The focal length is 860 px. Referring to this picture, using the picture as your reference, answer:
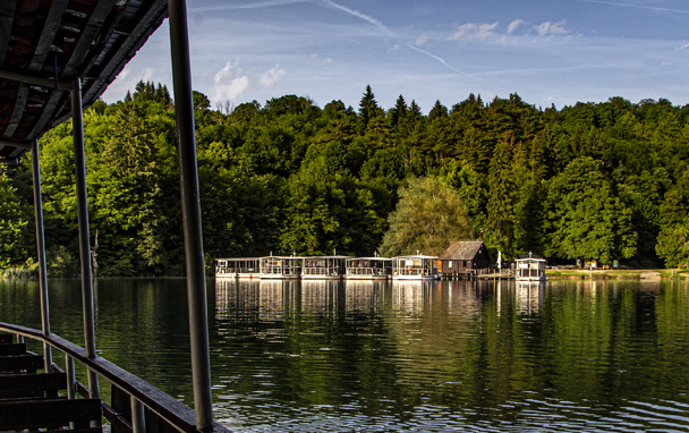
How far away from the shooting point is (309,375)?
20093 millimetres

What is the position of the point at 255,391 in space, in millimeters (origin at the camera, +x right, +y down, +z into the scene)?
(-1852, 3676, 18044)

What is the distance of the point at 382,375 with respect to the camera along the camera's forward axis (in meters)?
20.0

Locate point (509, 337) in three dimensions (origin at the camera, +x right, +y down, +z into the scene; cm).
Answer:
(533, 390, 2742)

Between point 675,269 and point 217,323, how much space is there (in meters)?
49.4

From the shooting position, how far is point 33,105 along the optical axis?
224 inches

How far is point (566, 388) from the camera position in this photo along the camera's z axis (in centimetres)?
1826

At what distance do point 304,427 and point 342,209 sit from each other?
63309mm

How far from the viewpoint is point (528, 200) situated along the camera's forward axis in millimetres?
75293

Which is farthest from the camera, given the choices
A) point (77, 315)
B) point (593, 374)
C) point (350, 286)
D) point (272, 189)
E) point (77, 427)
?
point (272, 189)

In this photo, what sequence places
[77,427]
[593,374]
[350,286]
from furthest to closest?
[350,286] → [593,374] → [77,427]

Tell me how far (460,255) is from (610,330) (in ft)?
131

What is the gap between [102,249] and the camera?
65.4 metres

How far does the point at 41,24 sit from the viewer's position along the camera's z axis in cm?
372

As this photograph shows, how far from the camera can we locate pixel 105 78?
460 cm

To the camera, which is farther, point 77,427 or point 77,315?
point 77,315

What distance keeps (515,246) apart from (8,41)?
73.7m

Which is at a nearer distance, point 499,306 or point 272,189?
point 499,306

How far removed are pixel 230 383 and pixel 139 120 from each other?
5170 cm

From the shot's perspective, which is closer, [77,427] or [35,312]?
[77,427]

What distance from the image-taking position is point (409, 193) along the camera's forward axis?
75.2 meters

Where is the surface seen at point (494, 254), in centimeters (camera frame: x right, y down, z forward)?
(1366, 348, 7768)

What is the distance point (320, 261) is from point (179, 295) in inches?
990
